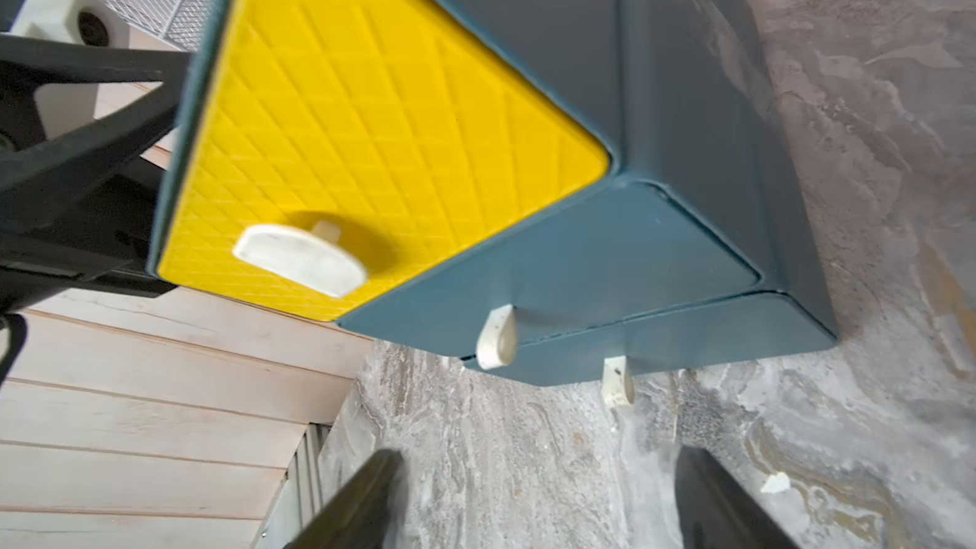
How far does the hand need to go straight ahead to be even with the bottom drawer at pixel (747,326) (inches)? 2.6 inches
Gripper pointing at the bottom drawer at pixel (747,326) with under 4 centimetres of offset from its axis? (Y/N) N
